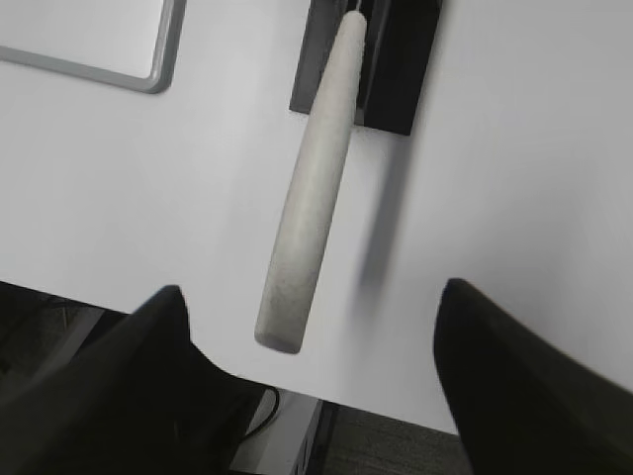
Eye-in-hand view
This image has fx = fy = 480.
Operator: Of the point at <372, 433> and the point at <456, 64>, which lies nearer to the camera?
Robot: The point at <456, 64>
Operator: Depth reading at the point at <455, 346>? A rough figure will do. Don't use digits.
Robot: Four inches
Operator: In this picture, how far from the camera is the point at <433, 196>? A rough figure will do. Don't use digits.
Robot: Twelve inches
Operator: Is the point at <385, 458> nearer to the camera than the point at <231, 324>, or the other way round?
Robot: The point at <231, 324>
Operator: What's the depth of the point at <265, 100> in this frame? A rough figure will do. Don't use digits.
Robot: Twelve inches
